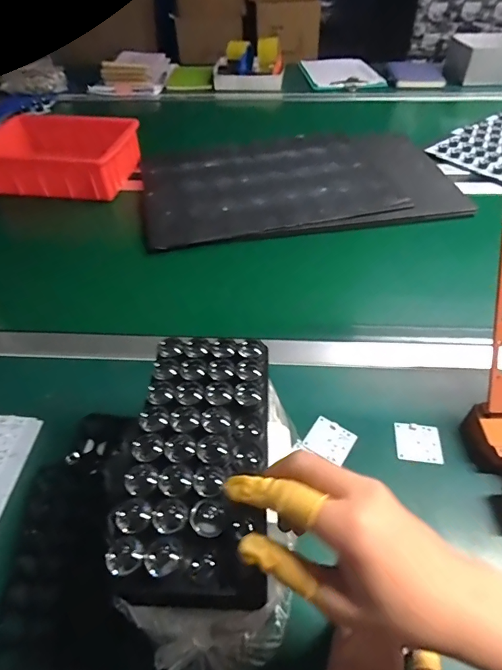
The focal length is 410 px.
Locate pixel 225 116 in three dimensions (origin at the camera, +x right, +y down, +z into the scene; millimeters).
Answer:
(-77, -662, 1243)

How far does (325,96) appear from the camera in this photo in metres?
1.23

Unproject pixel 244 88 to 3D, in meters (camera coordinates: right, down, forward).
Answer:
(-0.019, -0.719, 1.195)

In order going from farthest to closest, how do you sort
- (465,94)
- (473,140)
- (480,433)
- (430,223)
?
(465,94)
(473,140)
(430,223)
(480,433)

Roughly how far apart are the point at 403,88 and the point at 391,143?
47.1 cm

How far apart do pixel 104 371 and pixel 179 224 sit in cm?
32.2

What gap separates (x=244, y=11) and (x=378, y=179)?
194.8 centimetres

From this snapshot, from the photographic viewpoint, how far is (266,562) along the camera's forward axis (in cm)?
22.9

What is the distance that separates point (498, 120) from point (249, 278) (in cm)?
75.7

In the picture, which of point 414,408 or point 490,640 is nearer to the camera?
point 490,640

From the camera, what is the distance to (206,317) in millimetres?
802

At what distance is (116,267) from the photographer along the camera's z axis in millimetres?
849

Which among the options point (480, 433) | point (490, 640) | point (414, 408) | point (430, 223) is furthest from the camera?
point (430, 223)

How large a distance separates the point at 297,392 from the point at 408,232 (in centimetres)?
37.1

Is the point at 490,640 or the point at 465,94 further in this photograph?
the point at 465,94

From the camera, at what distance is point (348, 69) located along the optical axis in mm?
1321

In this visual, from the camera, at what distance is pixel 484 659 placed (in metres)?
0.21

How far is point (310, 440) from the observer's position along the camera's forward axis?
45.8cm

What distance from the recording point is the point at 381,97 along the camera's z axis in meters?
1.21

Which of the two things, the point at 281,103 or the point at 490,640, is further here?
the point at 281,103

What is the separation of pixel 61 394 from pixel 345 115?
3.884 feet

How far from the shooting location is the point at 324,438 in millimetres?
460

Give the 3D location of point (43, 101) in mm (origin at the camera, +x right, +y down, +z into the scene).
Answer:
(-586, -658, 1157)
